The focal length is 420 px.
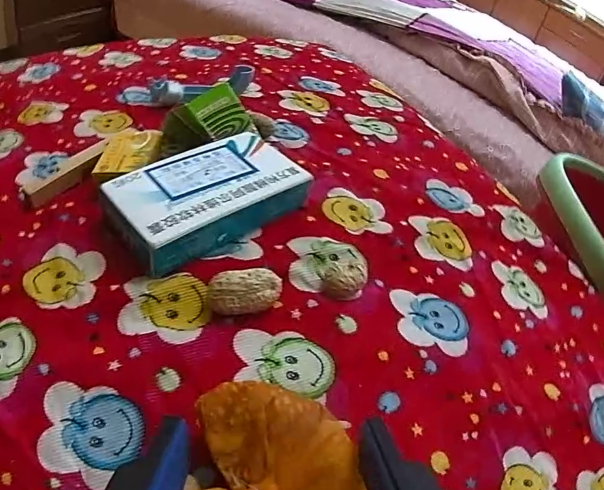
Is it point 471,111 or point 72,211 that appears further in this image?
point 471,111

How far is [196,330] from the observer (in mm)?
150

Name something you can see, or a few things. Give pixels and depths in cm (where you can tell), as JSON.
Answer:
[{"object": "yellow packet", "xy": [128, 152], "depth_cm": 19.8}, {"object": "green packet", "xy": [210, 115]}, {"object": "orange peel", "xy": [279, 467], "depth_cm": 10.3}, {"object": "bed", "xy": [353, 22], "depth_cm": 99.7}, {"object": "wooden strip", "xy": [58, 187], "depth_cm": 18.8}]

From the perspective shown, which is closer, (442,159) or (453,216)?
(453,216)

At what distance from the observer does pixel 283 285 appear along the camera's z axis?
17.5 cm

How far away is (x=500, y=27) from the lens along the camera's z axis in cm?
165.3

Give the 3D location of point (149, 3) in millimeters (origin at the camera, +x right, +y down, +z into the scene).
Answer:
(-489, -845, 1194)

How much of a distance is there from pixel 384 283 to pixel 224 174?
0.290 ft

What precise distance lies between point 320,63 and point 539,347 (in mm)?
318

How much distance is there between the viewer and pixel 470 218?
0.792 feet

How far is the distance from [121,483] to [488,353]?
15.9cm

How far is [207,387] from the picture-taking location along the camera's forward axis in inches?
5.32

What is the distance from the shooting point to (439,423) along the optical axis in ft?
0.47

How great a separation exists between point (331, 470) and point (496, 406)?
9.0 centimetres

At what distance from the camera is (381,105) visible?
332 millimetres

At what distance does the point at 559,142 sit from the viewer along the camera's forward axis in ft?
2.14

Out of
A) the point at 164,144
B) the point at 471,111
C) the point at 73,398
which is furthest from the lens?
the point at 471,111

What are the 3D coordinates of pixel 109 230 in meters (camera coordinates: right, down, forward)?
(-0.087, -0.009, 0.177)
